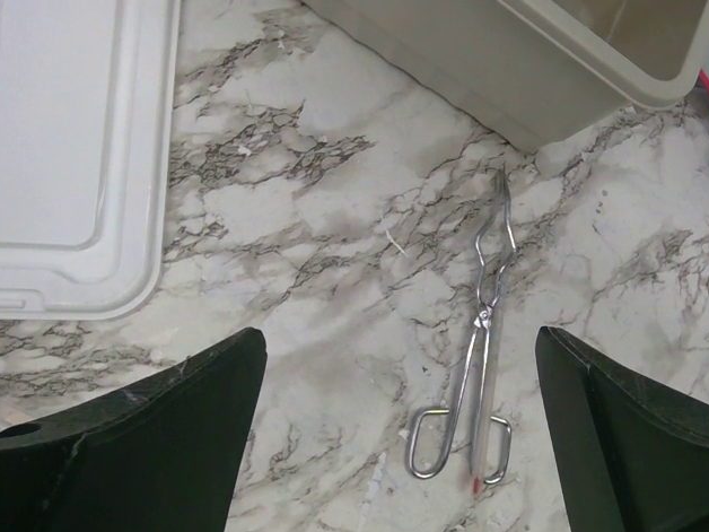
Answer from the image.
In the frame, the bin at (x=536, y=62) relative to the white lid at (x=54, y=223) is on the right.
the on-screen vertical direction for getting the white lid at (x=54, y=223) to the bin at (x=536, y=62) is up
